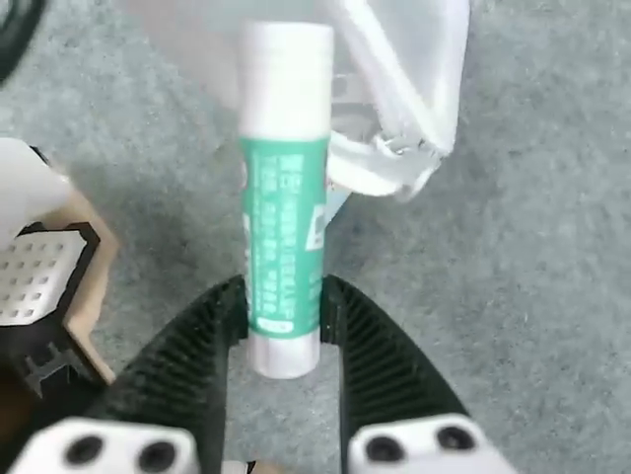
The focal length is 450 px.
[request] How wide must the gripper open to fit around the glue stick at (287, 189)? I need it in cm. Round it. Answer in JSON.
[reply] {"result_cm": 2}
